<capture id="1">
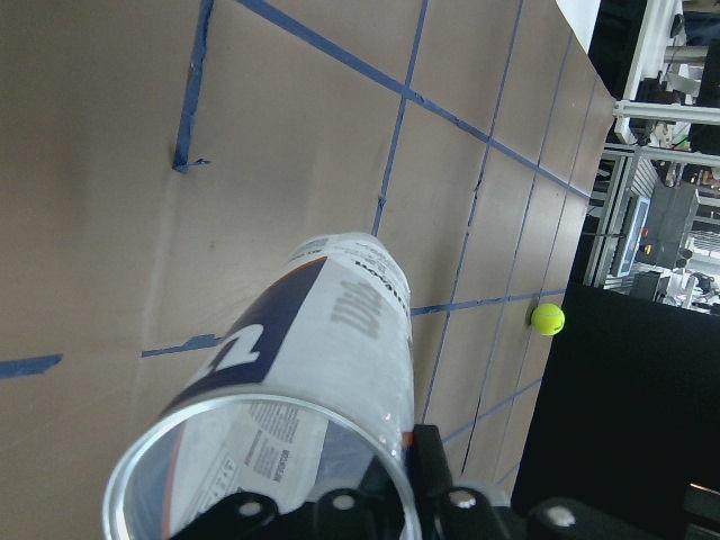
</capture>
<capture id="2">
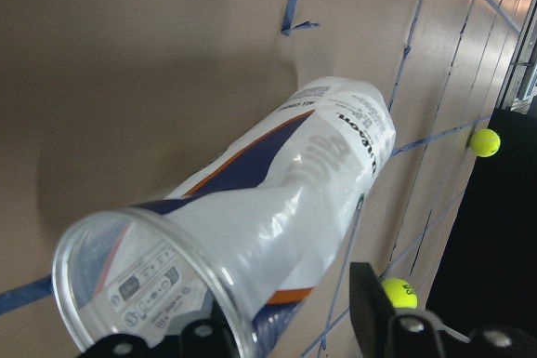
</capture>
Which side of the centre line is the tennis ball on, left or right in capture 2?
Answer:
Right
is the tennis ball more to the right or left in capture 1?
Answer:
Right
